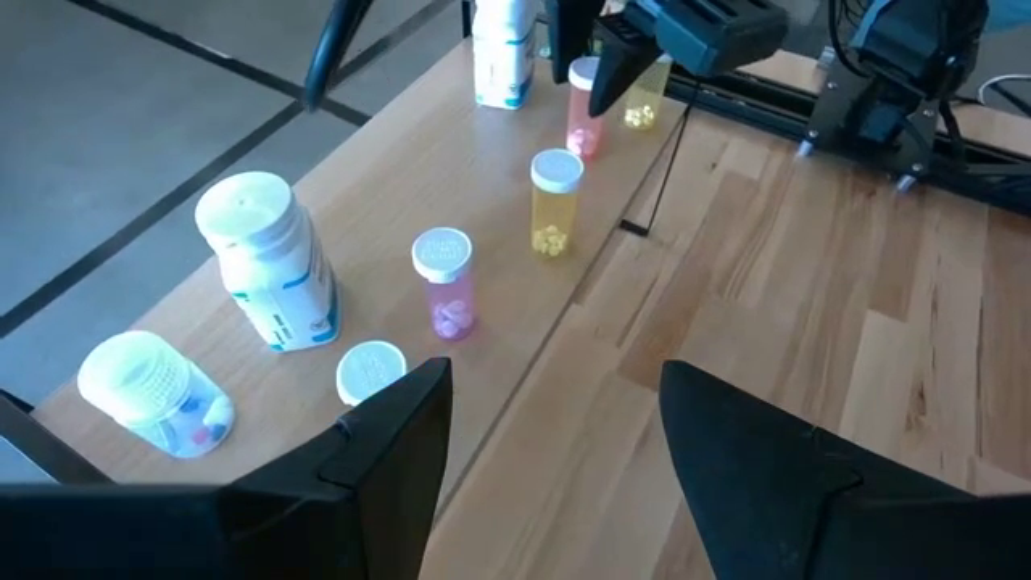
The yellow bottle near (556,166) measures 23 mm across.
Taking depth into account, the pink bottle near (442,248) and the yellow bottle near (556,166) are 77 mm apart.
The pink bottle near (442,248) is at a depth of 234 mm.
In camera coordinates, the yellow bottle near (556,166) has a depth of 266 mm.
